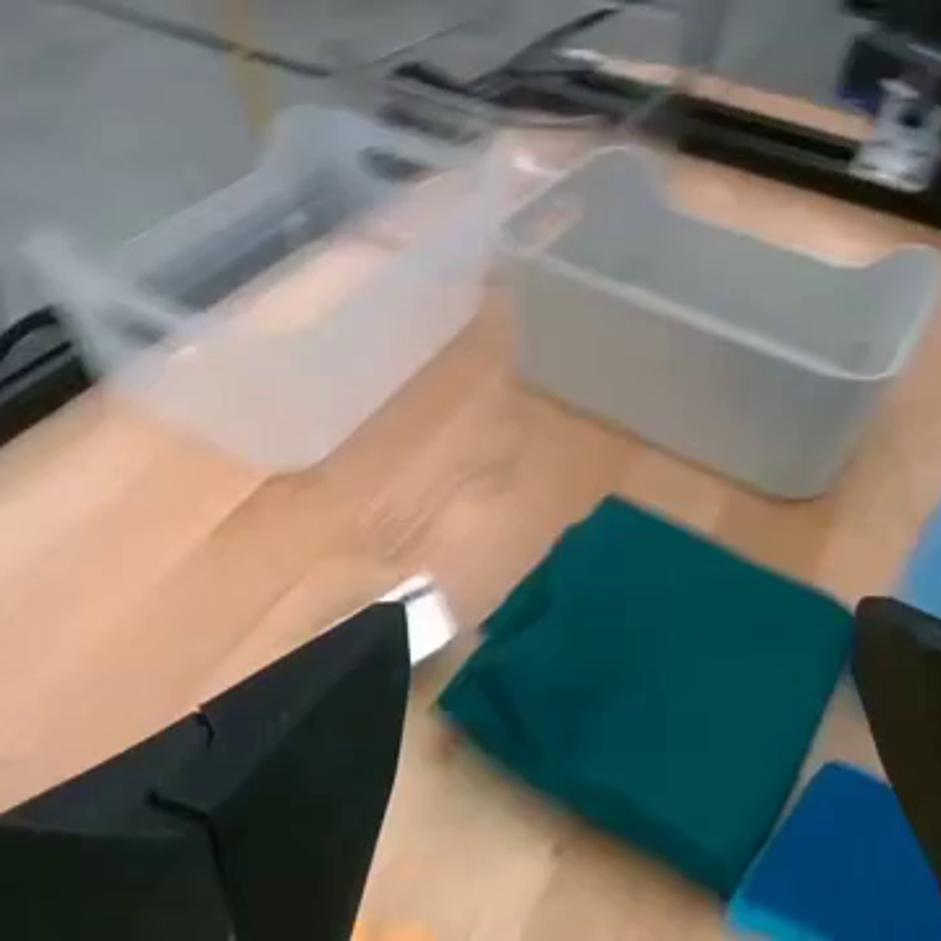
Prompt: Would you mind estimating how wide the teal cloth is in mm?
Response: 118

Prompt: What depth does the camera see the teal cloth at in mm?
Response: 306

